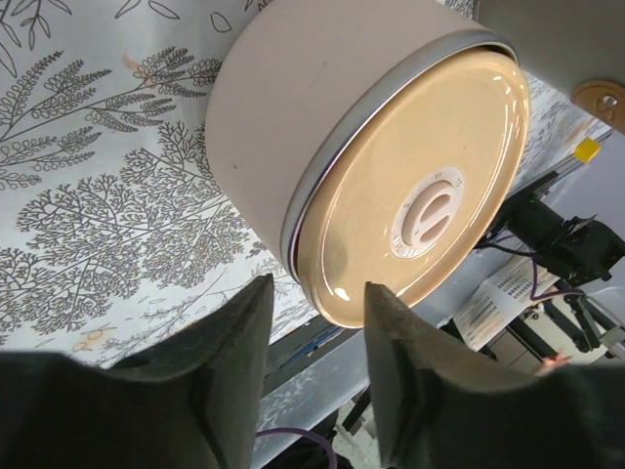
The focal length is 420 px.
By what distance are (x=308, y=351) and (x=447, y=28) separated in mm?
383

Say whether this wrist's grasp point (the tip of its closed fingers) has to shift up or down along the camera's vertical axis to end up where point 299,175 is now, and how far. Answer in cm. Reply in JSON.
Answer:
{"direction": "up", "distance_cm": 3.7}

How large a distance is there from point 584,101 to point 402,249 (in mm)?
129

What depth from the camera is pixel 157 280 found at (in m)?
0.213

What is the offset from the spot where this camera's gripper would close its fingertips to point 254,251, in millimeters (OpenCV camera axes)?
(-37, -10, 104)

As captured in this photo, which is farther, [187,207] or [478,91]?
[187,207]

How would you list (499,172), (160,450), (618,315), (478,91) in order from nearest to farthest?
1. (160,450)
2. (478,91)
3. (499,172)
4. (618,315)

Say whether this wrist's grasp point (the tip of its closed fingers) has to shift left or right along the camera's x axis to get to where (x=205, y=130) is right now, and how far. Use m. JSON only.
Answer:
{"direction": "left", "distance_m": 0.042}

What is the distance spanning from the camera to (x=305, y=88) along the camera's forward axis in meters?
0.121

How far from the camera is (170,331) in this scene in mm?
254

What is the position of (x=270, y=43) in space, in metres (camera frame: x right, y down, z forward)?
(-0.013, -0.059, 0.131)

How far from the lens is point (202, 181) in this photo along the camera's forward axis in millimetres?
186

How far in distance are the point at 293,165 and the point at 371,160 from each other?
0.023 metres

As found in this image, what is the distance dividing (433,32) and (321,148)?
0.149ft

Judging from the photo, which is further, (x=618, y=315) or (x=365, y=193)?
(x=618, y=315)

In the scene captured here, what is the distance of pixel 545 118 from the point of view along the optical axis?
443mm

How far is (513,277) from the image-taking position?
3.062 ft

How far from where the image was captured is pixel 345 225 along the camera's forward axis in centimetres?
13.3

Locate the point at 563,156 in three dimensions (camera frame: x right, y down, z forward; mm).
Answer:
(387, -120, 631)

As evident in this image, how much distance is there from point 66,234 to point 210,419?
12.2 centimetres

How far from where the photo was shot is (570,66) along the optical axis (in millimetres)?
198

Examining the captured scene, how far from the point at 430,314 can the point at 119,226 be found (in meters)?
0.772

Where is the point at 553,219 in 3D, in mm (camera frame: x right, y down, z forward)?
(345, -22, 587)

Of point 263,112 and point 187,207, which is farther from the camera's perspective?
point 187,207

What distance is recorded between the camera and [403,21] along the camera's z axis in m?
0.120

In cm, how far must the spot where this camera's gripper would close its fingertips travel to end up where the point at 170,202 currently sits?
7.9

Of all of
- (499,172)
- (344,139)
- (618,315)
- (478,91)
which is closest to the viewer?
(344,139)
